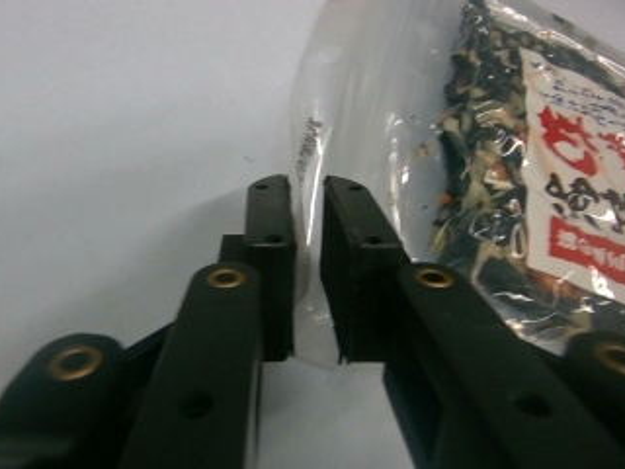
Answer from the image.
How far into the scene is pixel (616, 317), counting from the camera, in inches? 4.7 in.
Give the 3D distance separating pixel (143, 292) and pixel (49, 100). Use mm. 57 mm.
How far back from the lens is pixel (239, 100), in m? 0.126 m.
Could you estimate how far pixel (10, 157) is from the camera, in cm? 9.3 cm.
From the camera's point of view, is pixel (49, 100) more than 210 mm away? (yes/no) No.
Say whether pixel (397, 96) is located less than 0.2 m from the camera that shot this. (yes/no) Yes.
